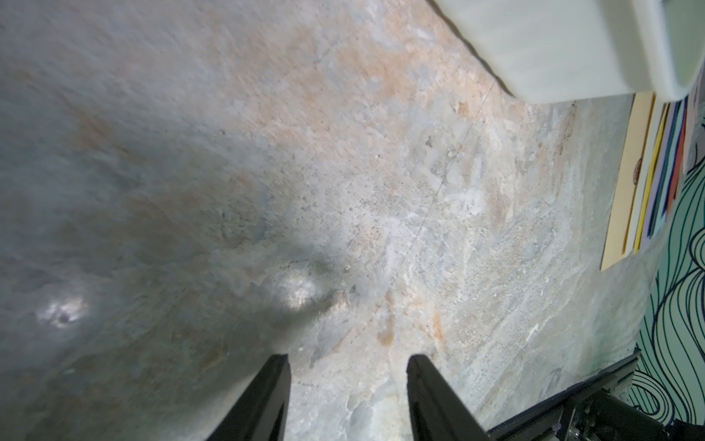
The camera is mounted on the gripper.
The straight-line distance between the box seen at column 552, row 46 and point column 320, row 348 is 159 mm.
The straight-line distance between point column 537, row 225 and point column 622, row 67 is 123 mm.
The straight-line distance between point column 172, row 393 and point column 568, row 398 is 439 mm.
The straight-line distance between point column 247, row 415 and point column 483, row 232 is 159 mm.
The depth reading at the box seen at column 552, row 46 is 104 mm.
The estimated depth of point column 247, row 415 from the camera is 65 mm.
